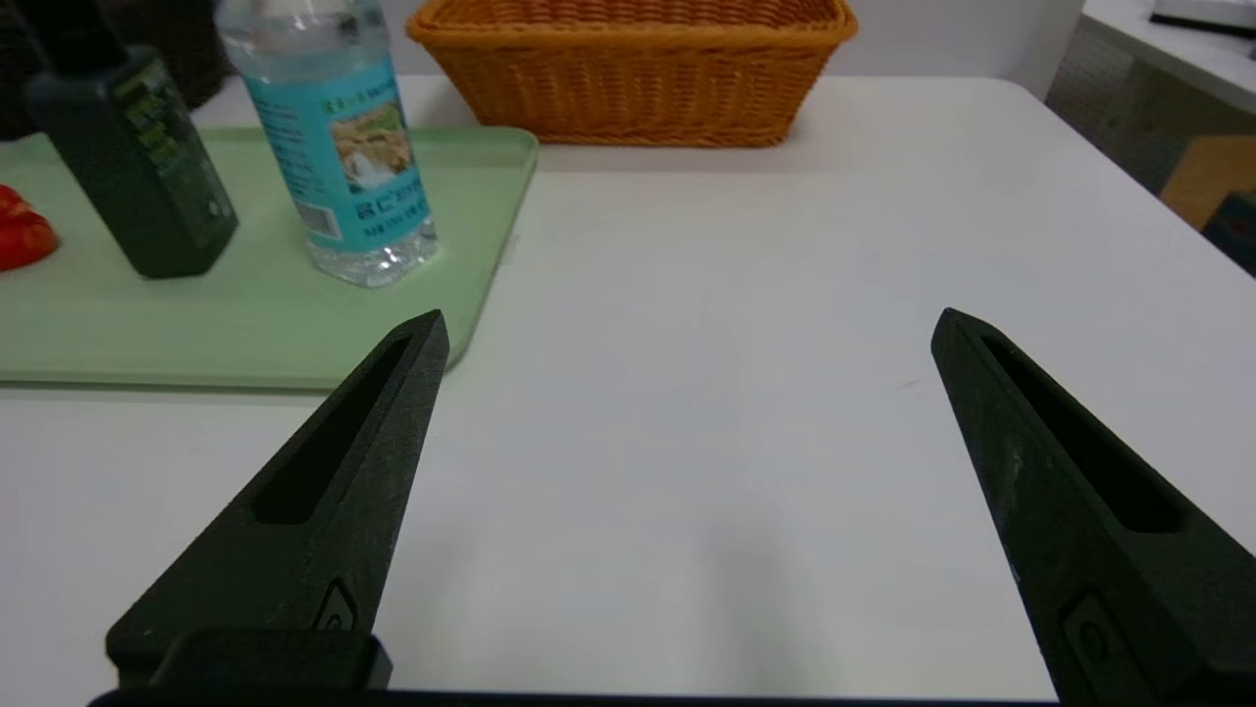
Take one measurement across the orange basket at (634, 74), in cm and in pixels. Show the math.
Real span: about 24.8 cm
Opposite edges: (444, 74), (820, 74)
Span in the image = 820 - 444 = 376 px
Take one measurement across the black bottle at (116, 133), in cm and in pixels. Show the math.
Real span: about 6.5 cm
Opposite edges: (64, 162), (181, 99)
Span in the image = sqrt((181 - 64)^2 + (162 - 99)^2) = 133 px
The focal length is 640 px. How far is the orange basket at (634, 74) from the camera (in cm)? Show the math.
Distance from the camera = focal length * real span / span in the image = 640 * 24.8 / 376 = 42.2 cm
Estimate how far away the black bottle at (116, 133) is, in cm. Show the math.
Distance from the camera = focal length * real span / span in the image = 640 * 6.5 / 133 = 31.3 cm
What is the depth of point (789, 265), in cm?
34.4
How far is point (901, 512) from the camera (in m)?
0.227
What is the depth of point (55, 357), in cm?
29.3
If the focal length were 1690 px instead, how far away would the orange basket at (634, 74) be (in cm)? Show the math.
Distance from the camera = focal length * real span / span in the image = 1690 * 24.8 / 376 = 111.5 cm
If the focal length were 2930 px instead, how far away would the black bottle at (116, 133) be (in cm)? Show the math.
Distance from the camera = focal length * real span / span in the image = 2930 * 6.5 / 133 = 143.2 cm
